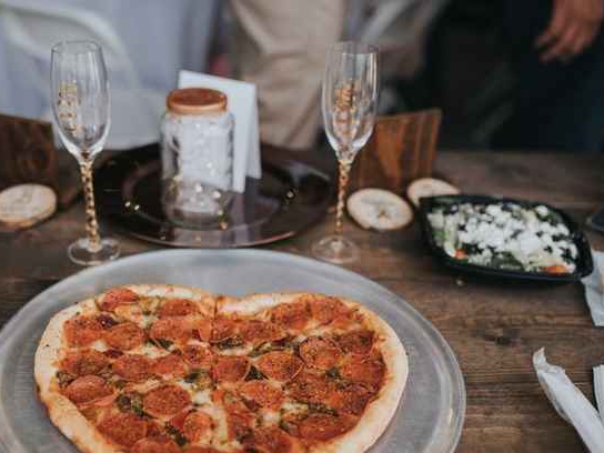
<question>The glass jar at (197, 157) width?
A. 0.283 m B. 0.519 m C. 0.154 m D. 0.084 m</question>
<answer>D</answer>
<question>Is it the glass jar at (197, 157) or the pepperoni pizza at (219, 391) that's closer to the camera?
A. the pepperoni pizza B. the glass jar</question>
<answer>A</answer>
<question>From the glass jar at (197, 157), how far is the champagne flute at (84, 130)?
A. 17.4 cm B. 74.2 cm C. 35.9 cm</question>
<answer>A</answer>
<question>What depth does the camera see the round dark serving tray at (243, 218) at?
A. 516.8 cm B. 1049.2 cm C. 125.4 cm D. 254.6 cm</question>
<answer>C</answer>
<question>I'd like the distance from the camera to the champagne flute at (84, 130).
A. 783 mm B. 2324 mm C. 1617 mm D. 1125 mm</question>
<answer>D</answer>
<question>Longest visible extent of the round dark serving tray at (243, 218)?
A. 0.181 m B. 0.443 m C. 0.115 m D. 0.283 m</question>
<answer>D</answer>
